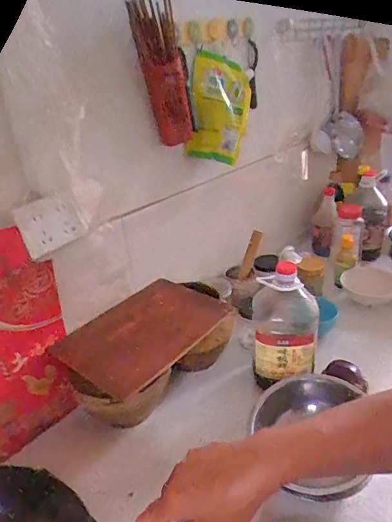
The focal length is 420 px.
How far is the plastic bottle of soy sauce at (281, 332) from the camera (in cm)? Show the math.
Edge pixels: (281, 259), (283, 379)
Physical size ≈ 23.6 cm
Size in pixels = √((283 - 281)² + (379 - 259)²) = 120 px
Distance = focal length · physical size / size in pixels = 420 · 23.6 / 120 = 82.6 cm
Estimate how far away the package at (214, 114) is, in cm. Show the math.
Edge pixels: (225, 57), (208, 159)
Physical size ≈ 23.1 cm
Size in pixels = √((225 - 208)² + (159 - 57)²) = 103 px
Distance = focal length · physical size / size in pixels = 420 · 23.1 / 103 = 94.2 cm
